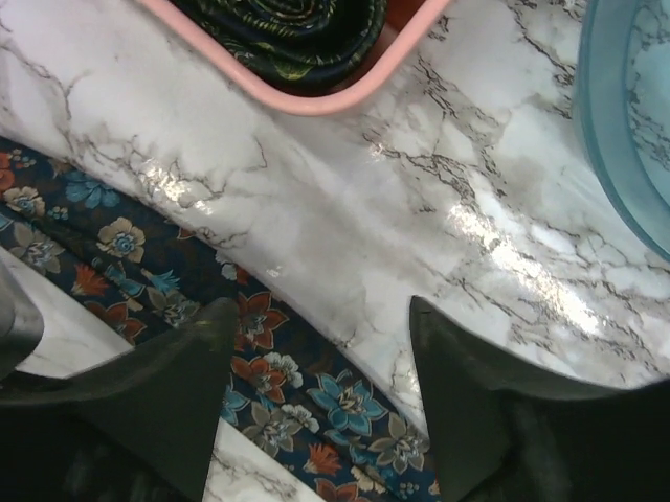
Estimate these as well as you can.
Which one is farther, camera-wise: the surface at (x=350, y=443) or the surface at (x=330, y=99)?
surface at (x=350, y=443)
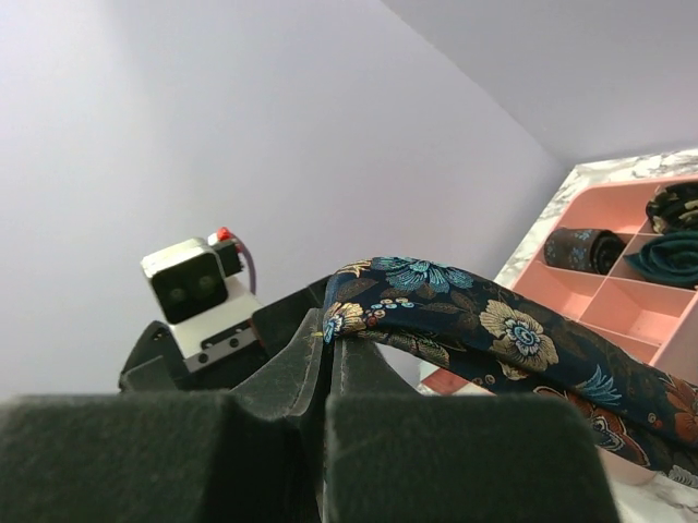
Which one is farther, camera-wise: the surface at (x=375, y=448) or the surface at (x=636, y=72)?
surface at (x=636, y=72)
